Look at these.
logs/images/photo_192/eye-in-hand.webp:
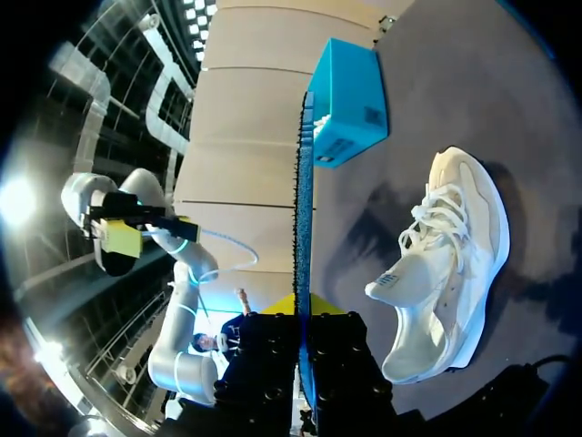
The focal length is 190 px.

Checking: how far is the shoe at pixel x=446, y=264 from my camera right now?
Approximately 0.13 meters
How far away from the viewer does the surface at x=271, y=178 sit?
Approximately 1.70 meters
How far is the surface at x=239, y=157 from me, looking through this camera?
Approximately 1.66 meters
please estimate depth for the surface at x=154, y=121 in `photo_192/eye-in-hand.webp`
Approximately 3.48 meters
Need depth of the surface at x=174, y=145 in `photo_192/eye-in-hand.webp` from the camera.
Approximately 4.62 meters
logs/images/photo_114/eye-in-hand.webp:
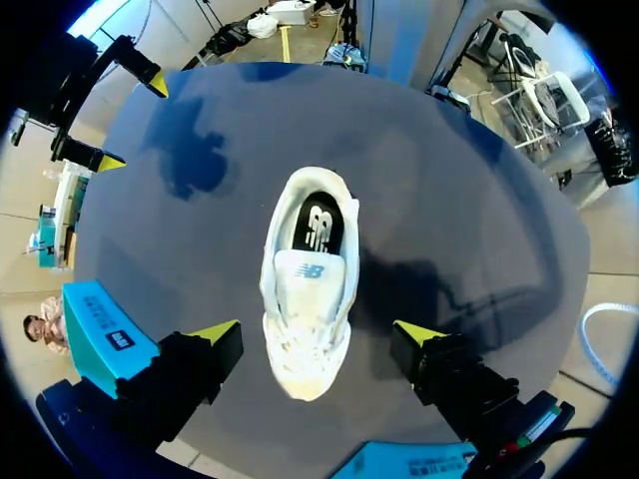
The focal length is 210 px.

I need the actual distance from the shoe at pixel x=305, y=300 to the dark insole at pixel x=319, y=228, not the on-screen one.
Approximately 0.09 meters
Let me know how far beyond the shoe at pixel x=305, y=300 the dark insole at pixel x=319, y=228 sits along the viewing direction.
Approximately 0.05 meters
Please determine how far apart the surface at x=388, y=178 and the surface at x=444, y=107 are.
Approximately 0.21 meters
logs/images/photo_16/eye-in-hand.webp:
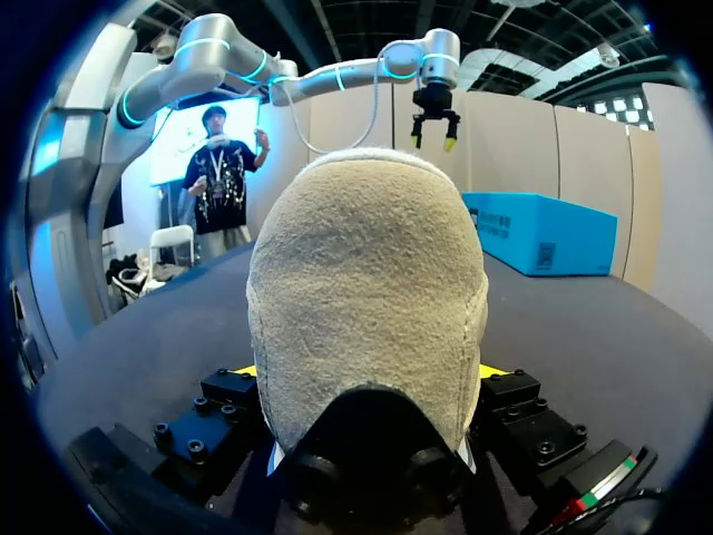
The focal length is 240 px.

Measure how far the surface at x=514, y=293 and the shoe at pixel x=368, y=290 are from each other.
Approximately 0.29 meters
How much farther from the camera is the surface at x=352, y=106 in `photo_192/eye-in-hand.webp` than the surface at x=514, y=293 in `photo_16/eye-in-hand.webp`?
0.07 meters
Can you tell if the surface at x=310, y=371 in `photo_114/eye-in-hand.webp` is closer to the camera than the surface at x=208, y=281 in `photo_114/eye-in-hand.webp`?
Yes
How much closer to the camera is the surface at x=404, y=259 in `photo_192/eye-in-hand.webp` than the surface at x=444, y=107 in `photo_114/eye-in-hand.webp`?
0.11 meters
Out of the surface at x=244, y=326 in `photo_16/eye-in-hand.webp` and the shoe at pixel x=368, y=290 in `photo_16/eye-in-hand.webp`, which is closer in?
The shoe at pixel x=368, y=290 in `photo_16/eye-in-hand.webp`
